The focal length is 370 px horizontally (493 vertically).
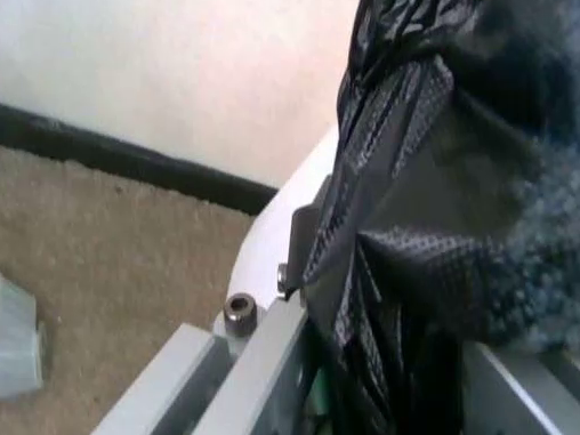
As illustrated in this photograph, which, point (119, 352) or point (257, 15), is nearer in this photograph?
point (257, 15)

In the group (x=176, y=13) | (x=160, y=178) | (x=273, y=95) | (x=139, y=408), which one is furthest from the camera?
(x=160, y=178)

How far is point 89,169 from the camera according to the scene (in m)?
0.488

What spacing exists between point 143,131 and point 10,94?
5.27 inches

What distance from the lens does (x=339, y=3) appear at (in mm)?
339

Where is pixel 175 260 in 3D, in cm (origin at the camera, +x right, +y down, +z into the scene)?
(-14.8, 4.2, 49.1)

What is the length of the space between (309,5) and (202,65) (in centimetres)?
12.3

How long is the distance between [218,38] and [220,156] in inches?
5.51

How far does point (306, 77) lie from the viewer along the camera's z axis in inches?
15.62

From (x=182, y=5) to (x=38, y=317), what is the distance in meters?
0.292

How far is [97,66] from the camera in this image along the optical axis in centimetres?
38.9

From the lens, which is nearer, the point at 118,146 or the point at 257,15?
the point at 257,15

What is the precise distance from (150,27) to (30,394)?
0.969 ft

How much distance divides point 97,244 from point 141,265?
0.053 metres

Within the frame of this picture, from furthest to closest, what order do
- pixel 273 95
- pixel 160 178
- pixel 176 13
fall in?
1. pixel 160 178
2. pixel 273 95
3. pixel 176 13

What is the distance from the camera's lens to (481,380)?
0.072m

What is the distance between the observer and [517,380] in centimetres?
6.4

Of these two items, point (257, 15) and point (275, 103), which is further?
point (275, 103)

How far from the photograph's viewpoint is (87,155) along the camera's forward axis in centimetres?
47.2

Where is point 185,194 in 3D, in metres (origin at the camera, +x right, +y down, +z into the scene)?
(-0.145, -0.024, 0.527)

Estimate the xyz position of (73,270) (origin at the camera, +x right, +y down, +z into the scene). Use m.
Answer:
(-0.248, 0.045, 0.441)

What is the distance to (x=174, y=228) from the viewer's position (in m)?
0.506

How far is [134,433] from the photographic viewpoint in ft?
0.208
